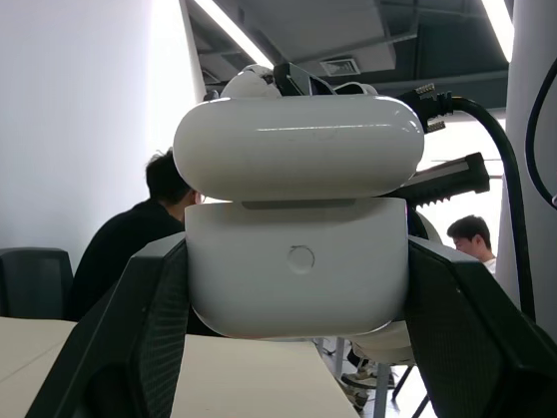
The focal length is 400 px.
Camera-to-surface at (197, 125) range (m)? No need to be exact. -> About 0.08 m.
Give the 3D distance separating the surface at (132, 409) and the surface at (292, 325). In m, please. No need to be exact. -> About 0.04 m.
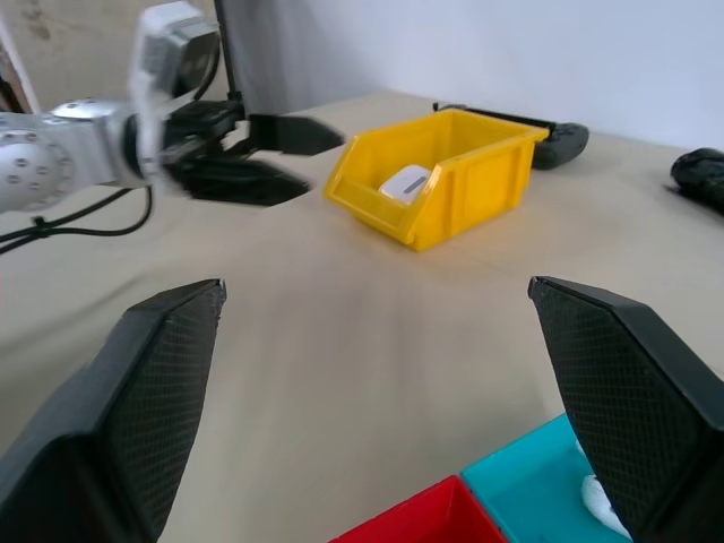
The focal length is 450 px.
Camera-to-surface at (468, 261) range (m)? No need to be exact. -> About 0.37 m.
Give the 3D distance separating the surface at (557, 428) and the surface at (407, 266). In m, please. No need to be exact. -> About 0.19 m.
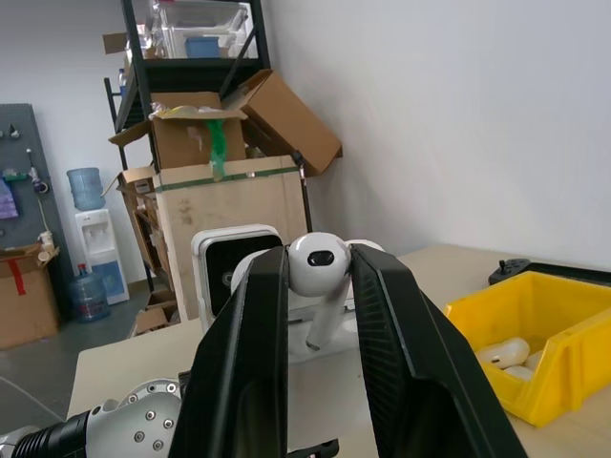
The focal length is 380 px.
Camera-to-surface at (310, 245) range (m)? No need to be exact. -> About 0.10 m.
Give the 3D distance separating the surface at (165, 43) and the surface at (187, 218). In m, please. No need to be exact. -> About 0.75 m.
